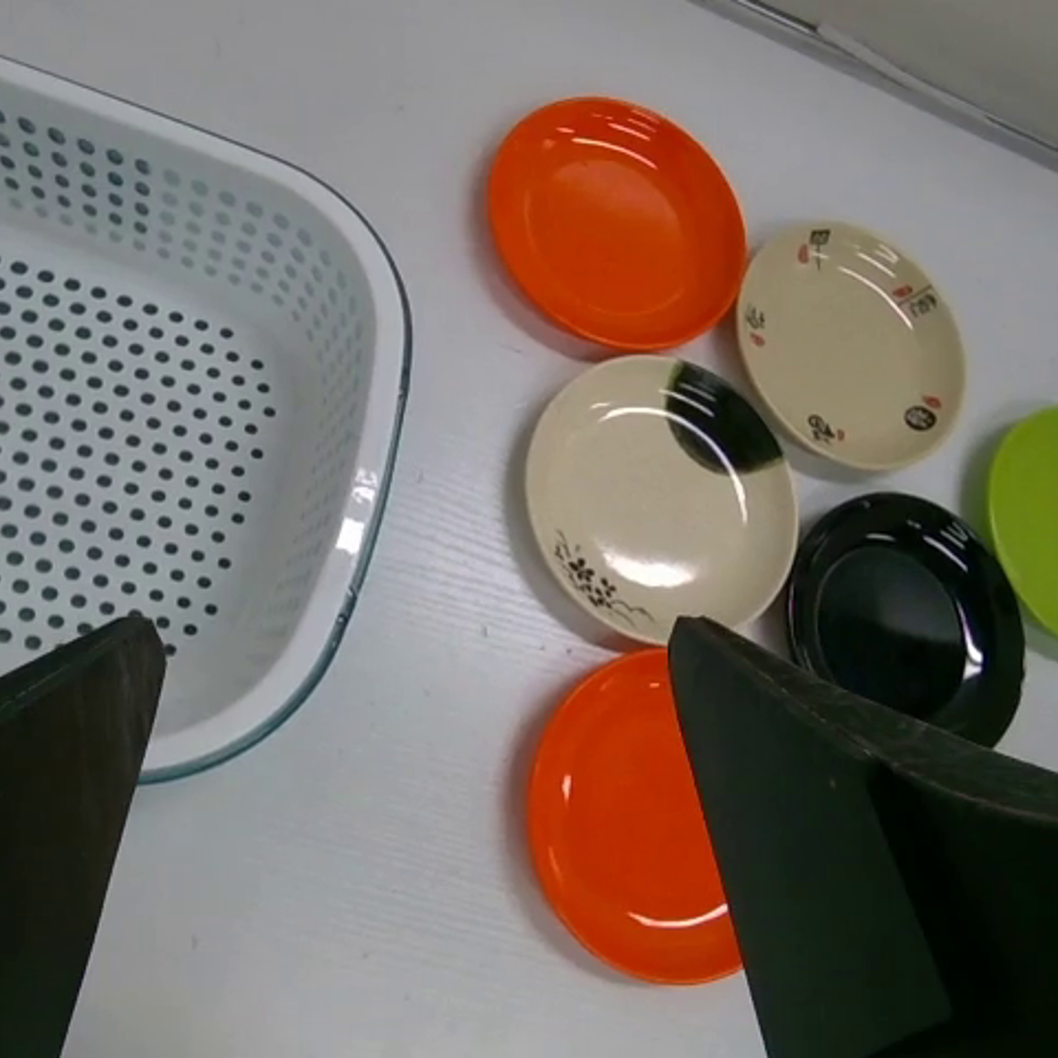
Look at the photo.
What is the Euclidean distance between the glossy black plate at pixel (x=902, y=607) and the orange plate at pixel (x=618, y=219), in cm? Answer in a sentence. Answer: The glossy black plate at pixel (x=902, y=607) and the orange plate at pixel (x=618, y=219) are 26.2 cm apart.
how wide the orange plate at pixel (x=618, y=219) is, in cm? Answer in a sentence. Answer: The breadth of the orange plate at pixel (x=618, y=219) is about 15.0 cm.
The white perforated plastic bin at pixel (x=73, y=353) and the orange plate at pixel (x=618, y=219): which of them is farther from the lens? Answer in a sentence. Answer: Comparing how far the white perforated plastic bin at pixel (x=73, y=353) and the orange plate at pixel (x=618, y=219) are from the camera, the farther is the orange plate.
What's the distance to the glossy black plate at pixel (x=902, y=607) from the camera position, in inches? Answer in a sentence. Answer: The distance from the camera to the glossy black plate at pixel (x=902, y=607) is 18.3 in.
